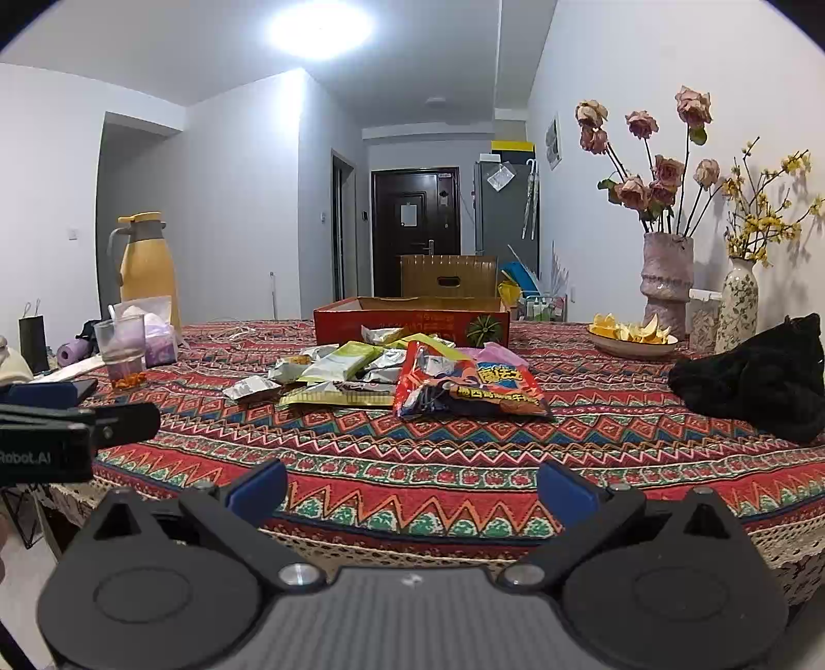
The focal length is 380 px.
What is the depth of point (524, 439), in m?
0.318
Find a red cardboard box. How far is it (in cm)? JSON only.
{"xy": [454, 319], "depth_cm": 59.5}
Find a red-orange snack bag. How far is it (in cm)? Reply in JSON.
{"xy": [433, 382], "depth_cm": 36.1}
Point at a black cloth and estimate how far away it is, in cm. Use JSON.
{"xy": [720, 389], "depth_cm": 32.4}
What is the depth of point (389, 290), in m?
5.095
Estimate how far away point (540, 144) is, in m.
2.598
